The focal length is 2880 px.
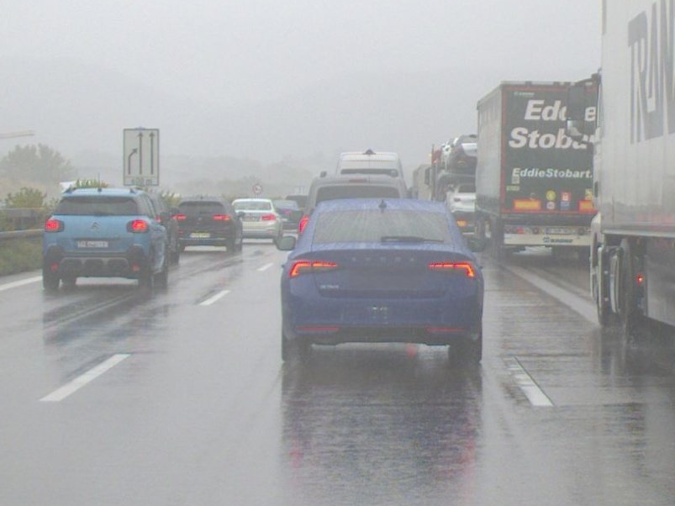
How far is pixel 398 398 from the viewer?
2405 centimetres

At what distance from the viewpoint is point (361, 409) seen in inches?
950

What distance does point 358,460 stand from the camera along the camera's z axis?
24055 mm

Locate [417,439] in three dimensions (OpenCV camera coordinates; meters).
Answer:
(0.67, 1.55, 24.10)

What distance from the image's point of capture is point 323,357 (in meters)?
24.1

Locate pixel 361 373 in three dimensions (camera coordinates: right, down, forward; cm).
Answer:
(20, 100, 2406)

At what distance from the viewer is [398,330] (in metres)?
24.2

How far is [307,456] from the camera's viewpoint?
24.1 m

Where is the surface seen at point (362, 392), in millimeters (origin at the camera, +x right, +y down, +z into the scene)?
(215, 1154, 24137)

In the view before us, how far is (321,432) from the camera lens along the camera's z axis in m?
24.1

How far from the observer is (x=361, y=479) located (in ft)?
79.0

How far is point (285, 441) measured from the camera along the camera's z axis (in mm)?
24035
